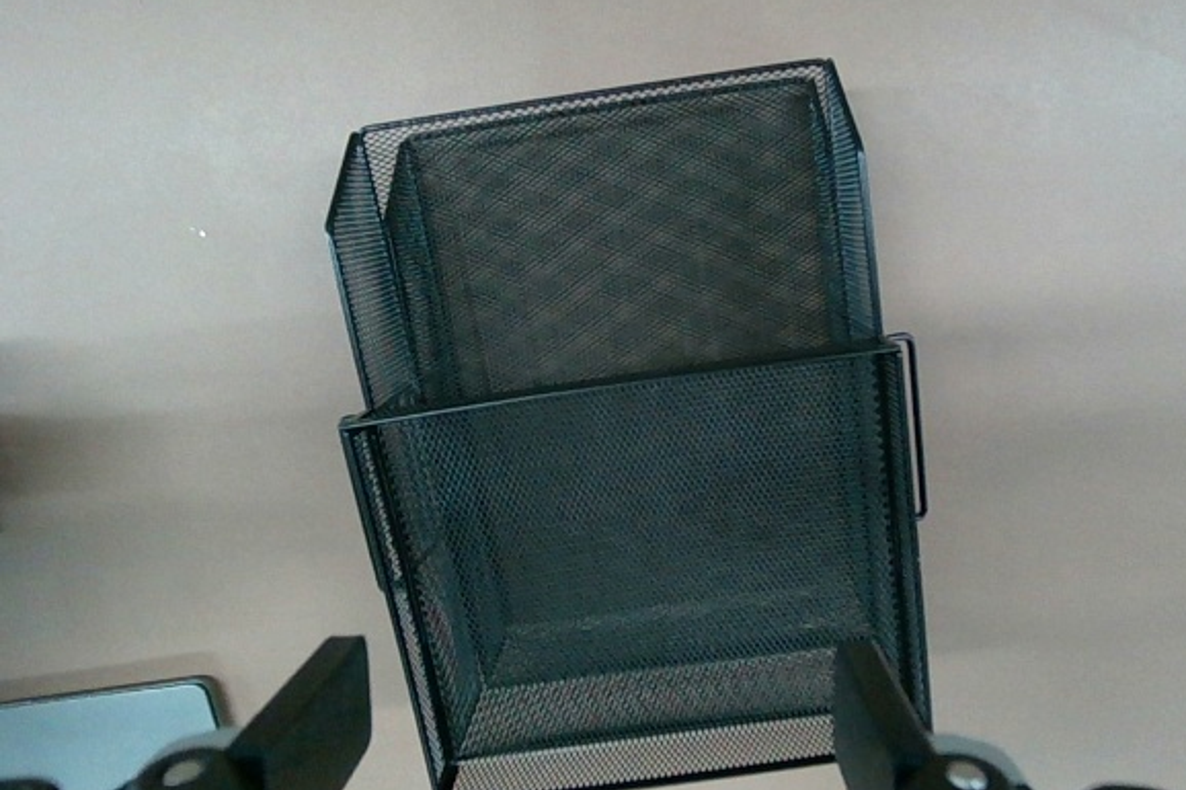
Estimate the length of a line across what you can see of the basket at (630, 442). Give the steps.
True size ≈ 25.1 cm
Edge pixels: (354, 479), (904, 397)
Size in the image = √((904 − 354)² + (479 − 397)²) = 556 px
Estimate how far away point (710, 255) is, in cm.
48.0
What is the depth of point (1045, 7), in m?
0.45
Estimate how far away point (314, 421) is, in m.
0.51
